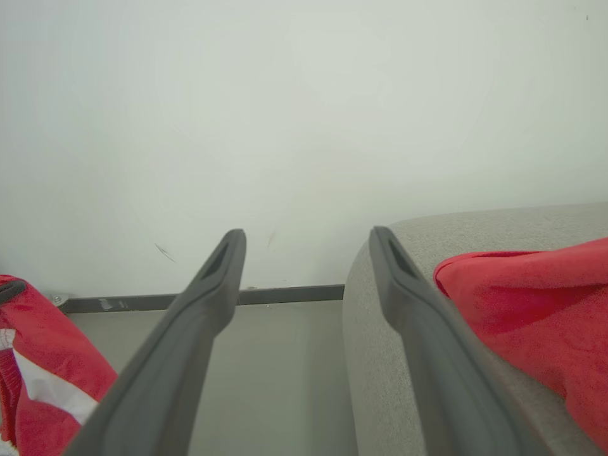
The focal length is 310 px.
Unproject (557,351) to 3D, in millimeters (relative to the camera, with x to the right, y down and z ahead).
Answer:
(145, 71, 181)

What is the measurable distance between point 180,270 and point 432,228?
618 mm

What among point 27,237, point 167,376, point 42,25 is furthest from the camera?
point 27,237

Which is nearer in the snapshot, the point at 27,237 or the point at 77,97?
the point at 77,97

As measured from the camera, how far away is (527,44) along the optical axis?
21.82 inches

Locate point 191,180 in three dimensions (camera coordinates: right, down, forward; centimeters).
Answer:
(-24.5, -10.4, 67.2)

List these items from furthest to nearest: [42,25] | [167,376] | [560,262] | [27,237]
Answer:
1. [27,237]
2. [42,25]
3. [560,262]
4. [167,376]

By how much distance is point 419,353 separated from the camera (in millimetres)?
72

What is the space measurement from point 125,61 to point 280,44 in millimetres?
289

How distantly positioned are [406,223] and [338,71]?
311 mm

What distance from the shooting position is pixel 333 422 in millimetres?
560

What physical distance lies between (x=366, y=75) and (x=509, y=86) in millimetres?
270

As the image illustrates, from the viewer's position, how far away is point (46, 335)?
0.25 m

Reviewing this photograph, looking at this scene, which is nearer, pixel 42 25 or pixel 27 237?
pixel 42 25

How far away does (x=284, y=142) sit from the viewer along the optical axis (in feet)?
2.09

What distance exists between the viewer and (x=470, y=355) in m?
0.07

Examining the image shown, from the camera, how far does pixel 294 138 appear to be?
0.63 m

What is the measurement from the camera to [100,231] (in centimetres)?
73.3

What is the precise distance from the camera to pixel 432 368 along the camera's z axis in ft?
0.21

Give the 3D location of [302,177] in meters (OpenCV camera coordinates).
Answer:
(-0.004, -0.109, 0.673)

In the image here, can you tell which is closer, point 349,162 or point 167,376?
point 167,376

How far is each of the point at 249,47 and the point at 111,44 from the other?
0.25 metres

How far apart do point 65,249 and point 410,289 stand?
0.92 m
